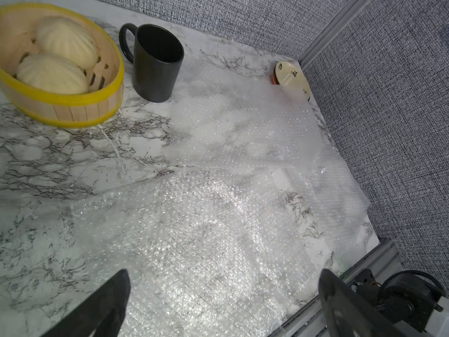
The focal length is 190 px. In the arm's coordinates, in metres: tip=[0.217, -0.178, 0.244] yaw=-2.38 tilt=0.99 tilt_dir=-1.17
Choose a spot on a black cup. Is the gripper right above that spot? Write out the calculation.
Black cup: pixel (153, 40)
Where the gripper would land: (145, 269)
Offset right in the picture ~ -0.055 m, after correcting for the viewing angle (in raw pixels, the point is right of the landing spot)
Offset up in the picture ~ 0.363 m
Picture right, in the arm's axes = (cos(yaw), sin(yaw)) = (cos(-2.38), sin(-2.38)) = (-0.724, -0.690)
Picture up, in the arm's axes = (-sin(yaw), cos(yaw)) = (0.690, -0.724)
Move = offset right * picture right + offset up * picture up = -0.055 * (-0.724, -0.690) + 0.363 * (0.690, -0.724) = (0.290, -0.225) m
New position = tip + move = (0.217, -0.178) + (0.290, -0.225) = (0.507, -0.403) m
Distance to move = sqrt(0.290**2 + (-0.225)**2) = 0.367 m
Lined up (within 0.02 m)? 0.367 >= 0.02, so no
